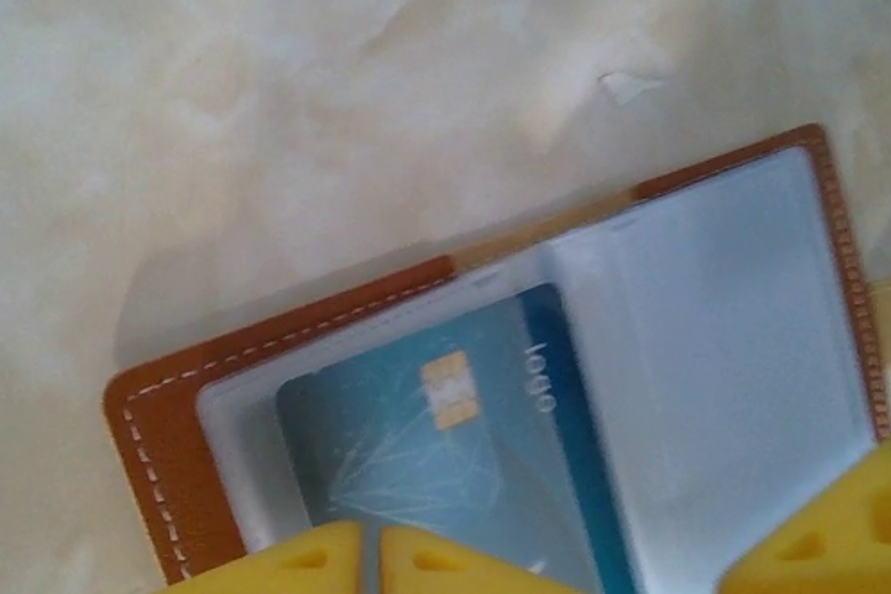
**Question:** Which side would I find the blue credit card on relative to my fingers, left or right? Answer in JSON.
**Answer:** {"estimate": "right"}

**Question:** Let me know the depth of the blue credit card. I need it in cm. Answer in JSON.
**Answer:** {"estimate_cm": 11.3}

